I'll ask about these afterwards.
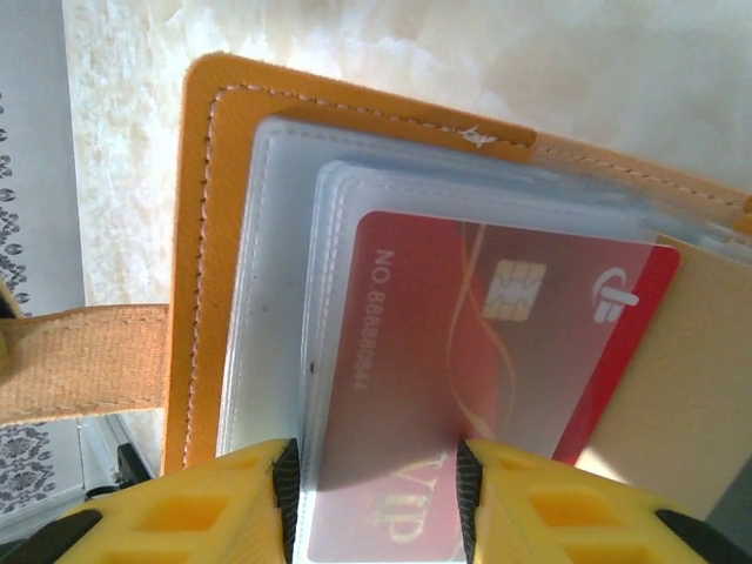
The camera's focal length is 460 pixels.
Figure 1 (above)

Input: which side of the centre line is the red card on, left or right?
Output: right
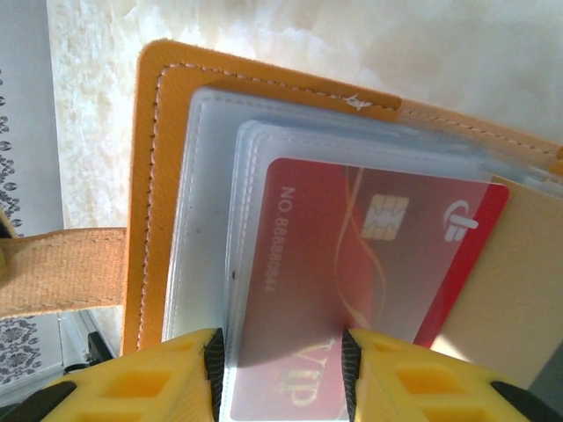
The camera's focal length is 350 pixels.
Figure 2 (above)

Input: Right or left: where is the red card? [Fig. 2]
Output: right
